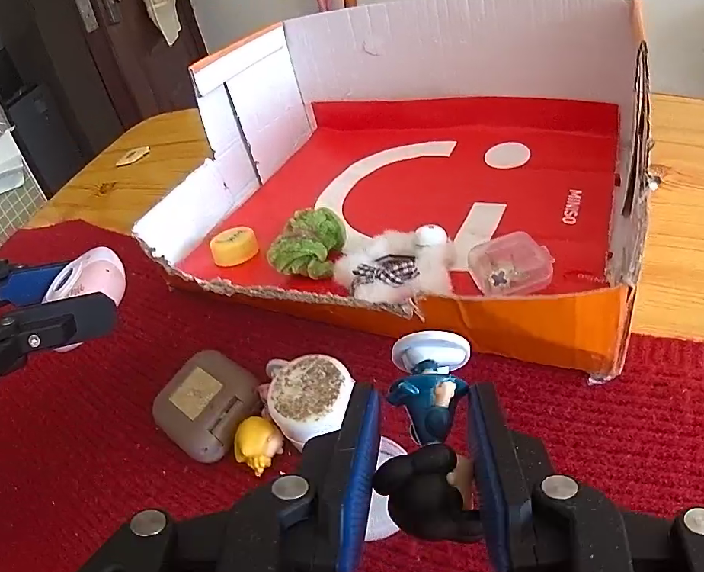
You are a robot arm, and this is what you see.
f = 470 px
Which has the lower depth value, the surface at column 702, row 263 or the surface at column 630, row 65? Answer in a sentence.
=> Checking the surface at column 702, row 263 against the surface at column 630, row 65, the one with less depth is the surface at column 702, row 263.
Judging from the image, how far is the surface at column 699, row 155 from the surface at column 686, row 262? Answer in a sentence.
=> In the real scene, the surface at column 699, row 155 and the surface at column 686, row 262 are separated by 0.125 m, point to point.
Estimate the distance from the camera to the surface at column 150, row 361. Answer in a sentence.
=> Measured from the camera, the surface at column 150, row 361 is 0.256 m away.
checking depth order, the surface at column 123, row 120 or the surface at column 323, row 232 nearer the camera? Answer in a sentence.
=> Comparing the surface at column 123, row 120 and the surface at column 323, row 232, the smaller distance from the camera belongs to the surface at column 323, row 232.
Quick one: depth of the surface at column 686, row 262? Answer in a sentence.
=> From the look of it, the surface at column 686, row 262 is 0.202 m from the camera.
Does the surface at column 699, row 155 lie beyond 0.1 m of the camera? Yes or no?
=> Yes.
I want to know how far the surface at column 323, row 232 is from the surface at column 123, row 120. Answer in a sentence.
=> Measured in 3D, the distance from the surface at column 323, row 232 to the surface at column 123, row 120 is 0.951 m.
